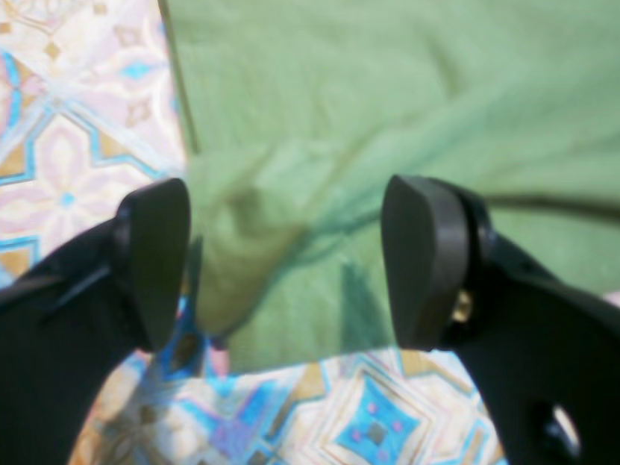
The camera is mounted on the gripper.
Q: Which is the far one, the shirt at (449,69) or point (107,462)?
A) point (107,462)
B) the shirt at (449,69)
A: B
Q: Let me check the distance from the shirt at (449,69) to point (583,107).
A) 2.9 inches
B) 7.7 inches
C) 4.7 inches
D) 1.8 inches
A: A
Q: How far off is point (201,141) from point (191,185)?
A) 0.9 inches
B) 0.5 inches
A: A
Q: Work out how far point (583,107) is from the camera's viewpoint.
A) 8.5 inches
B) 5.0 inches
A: A
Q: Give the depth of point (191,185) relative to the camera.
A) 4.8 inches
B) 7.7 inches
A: B
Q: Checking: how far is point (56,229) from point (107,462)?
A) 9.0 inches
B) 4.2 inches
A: B
